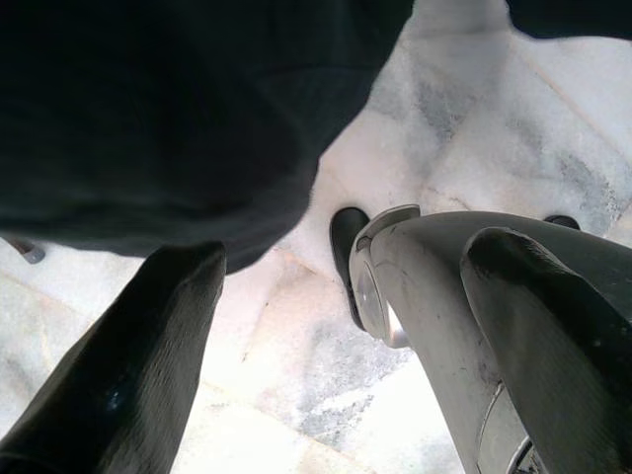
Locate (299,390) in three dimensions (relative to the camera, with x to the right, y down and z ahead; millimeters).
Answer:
(-28, 246, 638)

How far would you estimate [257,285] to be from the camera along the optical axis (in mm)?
622

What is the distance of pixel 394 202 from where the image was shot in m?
0.611

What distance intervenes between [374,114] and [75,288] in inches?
21.40

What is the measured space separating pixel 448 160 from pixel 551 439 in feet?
1.907

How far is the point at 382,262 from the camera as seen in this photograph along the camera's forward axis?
0.959ft

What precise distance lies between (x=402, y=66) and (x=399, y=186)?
0.588 feet

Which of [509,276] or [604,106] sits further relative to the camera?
[604,106]

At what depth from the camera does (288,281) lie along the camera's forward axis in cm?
62.1

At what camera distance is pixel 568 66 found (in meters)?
0.594

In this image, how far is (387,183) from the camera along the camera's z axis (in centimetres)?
60.9

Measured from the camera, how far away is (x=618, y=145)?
605 mm

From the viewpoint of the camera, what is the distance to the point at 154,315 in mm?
64

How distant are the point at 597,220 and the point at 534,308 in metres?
0.678

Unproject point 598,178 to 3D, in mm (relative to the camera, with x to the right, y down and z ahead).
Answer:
(439, -94, 611)

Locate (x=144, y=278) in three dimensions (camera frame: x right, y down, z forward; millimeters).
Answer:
(-32, 7, 72)

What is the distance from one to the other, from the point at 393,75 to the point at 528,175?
26.0cm

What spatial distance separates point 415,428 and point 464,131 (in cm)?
48.0

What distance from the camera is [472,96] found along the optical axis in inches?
23.52

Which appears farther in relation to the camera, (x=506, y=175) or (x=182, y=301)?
(x=506, y=175)
